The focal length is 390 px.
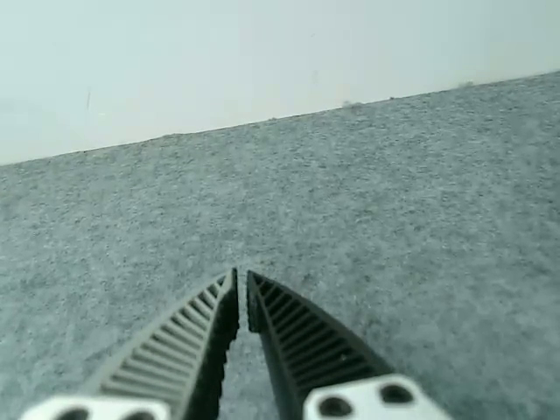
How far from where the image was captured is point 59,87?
15.01 inches

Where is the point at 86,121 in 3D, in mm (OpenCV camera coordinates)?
(-195, -91, 401)

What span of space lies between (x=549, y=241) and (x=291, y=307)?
198 millimetres

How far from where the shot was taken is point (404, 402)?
7.4 cm

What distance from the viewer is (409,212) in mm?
269

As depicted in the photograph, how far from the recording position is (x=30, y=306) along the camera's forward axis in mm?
250

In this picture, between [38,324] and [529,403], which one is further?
[38,324]

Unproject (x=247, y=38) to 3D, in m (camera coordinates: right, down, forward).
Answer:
(-0.029, -0.162, 0.370)

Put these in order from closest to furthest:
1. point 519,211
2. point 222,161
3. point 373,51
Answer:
point 519,211 < point 222,161 < point 373,51

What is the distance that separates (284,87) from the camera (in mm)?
397

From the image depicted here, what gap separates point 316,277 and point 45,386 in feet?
0.51

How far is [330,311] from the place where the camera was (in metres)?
0.21

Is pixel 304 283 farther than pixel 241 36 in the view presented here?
No

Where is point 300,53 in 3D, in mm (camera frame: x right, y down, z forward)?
(21, -151, 381)

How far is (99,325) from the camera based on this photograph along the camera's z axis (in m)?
0.23

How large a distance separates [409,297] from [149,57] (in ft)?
1.03

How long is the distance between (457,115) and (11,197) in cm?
41.4

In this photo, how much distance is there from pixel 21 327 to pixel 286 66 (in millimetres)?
305

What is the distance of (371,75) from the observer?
39.6 centimetres

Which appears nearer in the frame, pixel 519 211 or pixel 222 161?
pixel 519 211

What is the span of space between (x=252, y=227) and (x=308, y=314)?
18.0cm

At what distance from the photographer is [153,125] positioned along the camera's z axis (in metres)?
0.41

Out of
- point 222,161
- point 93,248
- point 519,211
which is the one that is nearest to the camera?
point 519,211
